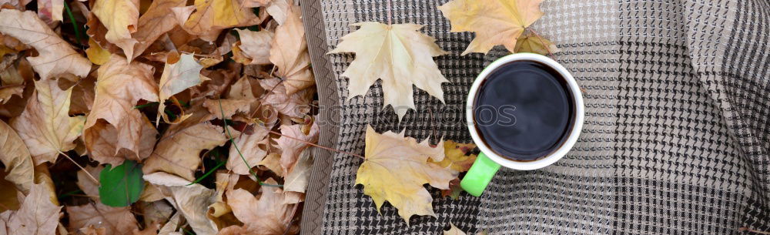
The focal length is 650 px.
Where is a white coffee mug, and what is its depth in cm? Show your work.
Position in the image: (496, 159)
Endpoints: (467, 190), (564, 67)
Apparent size = √((564 − 467)² + (190 − 67)²) = 157 px
True size ≈ 11.4 cm
Depth = focal length × true size ÷ apparent size = 650 × 11.4 ÷ 157 = 47.2 cm
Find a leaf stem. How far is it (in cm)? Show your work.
Position in the image: (319, 146)
Endpoints: (268, 130), (366, 159)
Apparent size = √((366 − 268)² + (159 − 130)²) = 102 px
True size ≈ 8.4 cm
Depth = focal length × true size ÷ apparent size = 650 × 8.4 ÷ 102 = 53.5 cm
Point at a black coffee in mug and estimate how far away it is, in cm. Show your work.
Position in the image: (524, 110)
Endpoints: (477, 129), (570, 92)
Apparent size = √((570 − 477)² + (129 − 92)²) = 100 px
True size ≈ 7.6 cm
Depth = focal length × true size ÷ apparent size = 650 × 7.6 ÷ 100 = 49.4 cm
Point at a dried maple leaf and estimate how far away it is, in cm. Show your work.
Position in the image: (392, 63)
Endpoints: (339, 43), (447, 82)
Apparent size = √((447 − 339)² + (82 − 43)²) = 115 px
True size ≈ 9.1 cm
Depth = focal length × true size ÷ apparent size = 650 × 9.1 ÷ 115 = 51.4 cm
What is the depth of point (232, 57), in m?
0.57
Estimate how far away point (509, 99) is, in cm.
49.2
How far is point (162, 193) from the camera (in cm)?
57.6
